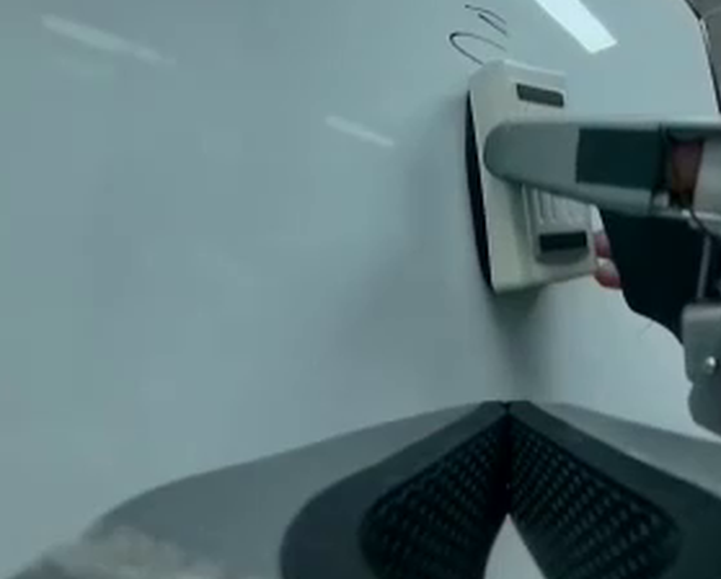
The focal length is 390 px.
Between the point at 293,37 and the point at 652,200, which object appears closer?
the point at 652,200

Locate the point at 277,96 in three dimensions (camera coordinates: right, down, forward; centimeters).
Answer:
(-3.5, -7.2, 14.3)

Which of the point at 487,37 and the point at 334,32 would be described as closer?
the point at 334,32

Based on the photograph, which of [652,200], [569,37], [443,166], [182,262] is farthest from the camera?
[569,37]

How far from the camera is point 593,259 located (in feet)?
0.53

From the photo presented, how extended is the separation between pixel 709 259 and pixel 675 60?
0.40 metres

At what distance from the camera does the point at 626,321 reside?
229 mm

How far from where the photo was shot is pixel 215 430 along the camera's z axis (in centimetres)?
13.7

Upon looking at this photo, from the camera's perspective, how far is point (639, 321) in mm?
237

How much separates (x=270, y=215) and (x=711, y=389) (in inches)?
6.40

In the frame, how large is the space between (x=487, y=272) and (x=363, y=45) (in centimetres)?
12.2

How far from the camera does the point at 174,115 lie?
0.13 metres

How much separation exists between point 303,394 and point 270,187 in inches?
2.94

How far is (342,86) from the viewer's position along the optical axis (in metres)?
0.15

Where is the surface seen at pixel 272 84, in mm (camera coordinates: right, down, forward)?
(-38, -77, 142)

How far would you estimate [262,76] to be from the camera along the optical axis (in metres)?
0.14

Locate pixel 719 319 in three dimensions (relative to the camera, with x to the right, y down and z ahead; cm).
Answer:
(11.0, 1.6, 9.1)

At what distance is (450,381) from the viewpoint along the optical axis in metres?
0.17

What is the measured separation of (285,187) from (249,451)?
0.09m

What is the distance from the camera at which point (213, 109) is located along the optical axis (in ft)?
0.44

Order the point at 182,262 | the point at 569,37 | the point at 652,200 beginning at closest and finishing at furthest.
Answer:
the point at 652,200
the point at 182,262
the point at 569,37

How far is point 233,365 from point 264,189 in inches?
2.40

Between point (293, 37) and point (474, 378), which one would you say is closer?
point (293, 37)
